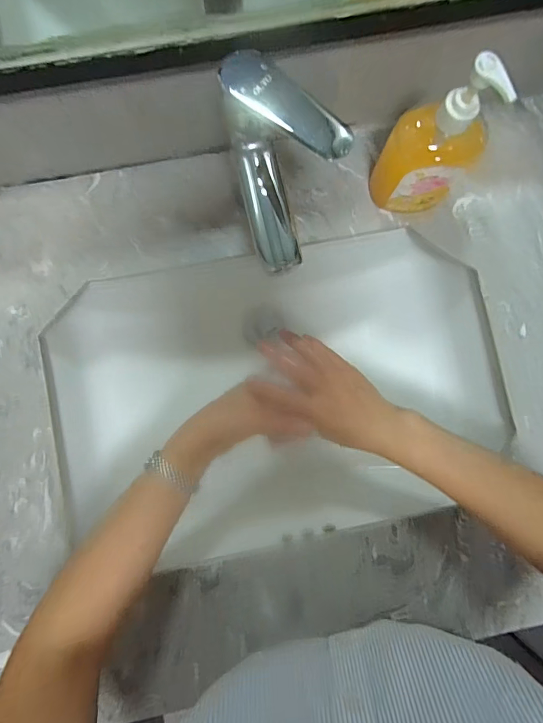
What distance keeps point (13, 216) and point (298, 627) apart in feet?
1.816

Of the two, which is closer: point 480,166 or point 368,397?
point 368,397

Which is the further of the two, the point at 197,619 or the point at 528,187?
the point at 528,187

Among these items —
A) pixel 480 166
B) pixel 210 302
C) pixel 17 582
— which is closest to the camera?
pixel 17 582

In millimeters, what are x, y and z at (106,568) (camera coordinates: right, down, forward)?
(-129, 163, 315)

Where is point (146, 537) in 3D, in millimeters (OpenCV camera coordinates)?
(-107, 150, 342)

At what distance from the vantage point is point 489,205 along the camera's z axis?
478 mm

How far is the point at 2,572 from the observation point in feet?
1.389

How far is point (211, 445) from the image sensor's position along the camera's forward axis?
1.223 ft

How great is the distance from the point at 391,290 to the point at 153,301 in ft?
1.125

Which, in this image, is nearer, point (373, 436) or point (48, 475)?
point (373, 436)

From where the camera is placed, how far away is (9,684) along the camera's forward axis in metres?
0.272

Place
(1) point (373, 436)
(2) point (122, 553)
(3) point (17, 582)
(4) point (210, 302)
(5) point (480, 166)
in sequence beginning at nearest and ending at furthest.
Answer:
(2) point (122, 553), (1) point (373, 436), (3) point (17, 582), (5) point (480, 166), (4) point (210, 302)

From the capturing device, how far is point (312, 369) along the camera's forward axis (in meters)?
0.397

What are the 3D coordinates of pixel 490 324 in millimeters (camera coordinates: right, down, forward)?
(259, -44, 476)

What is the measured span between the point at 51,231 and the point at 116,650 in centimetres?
46.2

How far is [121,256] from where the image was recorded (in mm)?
465

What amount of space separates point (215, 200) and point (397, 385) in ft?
1.172

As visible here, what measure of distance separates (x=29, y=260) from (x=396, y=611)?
1.846 feet

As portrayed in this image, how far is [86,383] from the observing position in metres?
0.519

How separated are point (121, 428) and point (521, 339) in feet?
1.677

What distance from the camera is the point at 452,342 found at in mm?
531

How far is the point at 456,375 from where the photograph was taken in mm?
532
